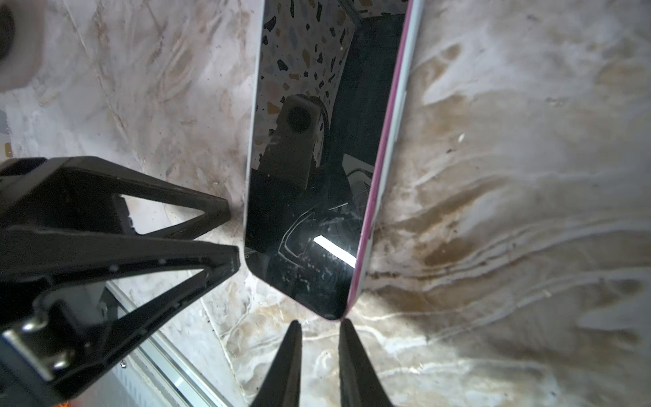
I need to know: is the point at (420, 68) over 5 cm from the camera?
yes

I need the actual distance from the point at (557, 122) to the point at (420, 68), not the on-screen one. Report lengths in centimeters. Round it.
5

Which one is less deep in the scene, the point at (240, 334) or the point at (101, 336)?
point at (101, 336)

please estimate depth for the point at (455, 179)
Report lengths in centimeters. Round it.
9

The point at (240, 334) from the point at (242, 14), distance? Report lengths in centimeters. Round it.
20

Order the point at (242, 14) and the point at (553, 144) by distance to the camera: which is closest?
point at (553, 144)

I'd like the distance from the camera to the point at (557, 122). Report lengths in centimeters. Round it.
8

